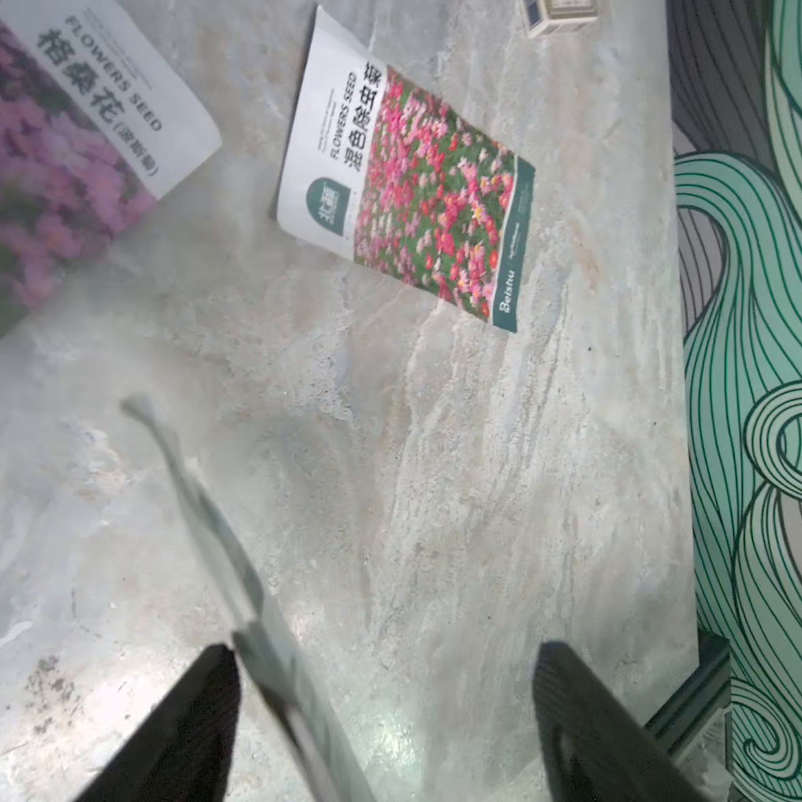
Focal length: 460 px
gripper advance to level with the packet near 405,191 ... 22.0 cm.
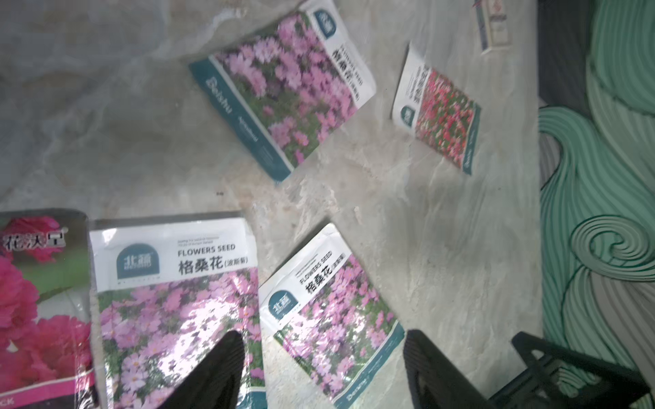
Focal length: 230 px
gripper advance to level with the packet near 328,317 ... 11.1 cm.
